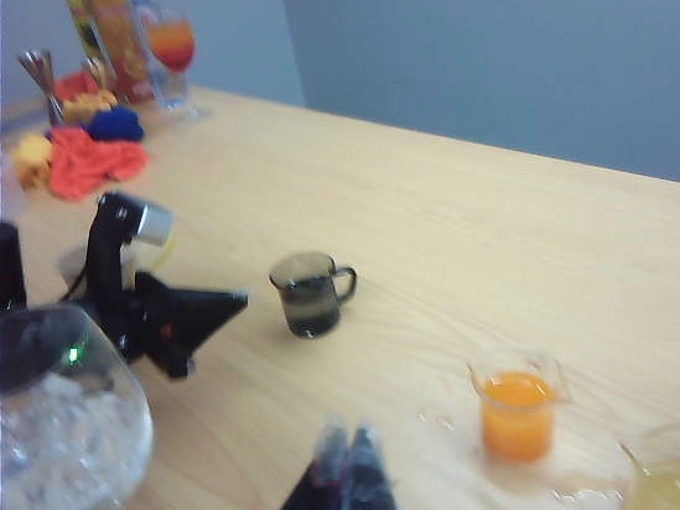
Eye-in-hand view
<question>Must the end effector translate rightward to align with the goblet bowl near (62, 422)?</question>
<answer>No</answer>
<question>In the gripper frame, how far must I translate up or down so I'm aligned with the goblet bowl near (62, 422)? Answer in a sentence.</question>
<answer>Move 4.9 inches down.</answer>
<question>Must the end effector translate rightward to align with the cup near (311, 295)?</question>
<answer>No</answer>
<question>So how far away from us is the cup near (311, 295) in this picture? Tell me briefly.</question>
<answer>Roughly 19.5 inches.</answer>
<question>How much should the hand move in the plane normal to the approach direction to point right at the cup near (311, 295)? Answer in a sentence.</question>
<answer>Go 3.1 inches left and 9.2 inches down.</answer>
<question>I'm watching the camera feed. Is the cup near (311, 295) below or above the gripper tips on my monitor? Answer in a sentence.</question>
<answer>The cup near (311, 295) appears above the gripper tips in the photo.</answer>
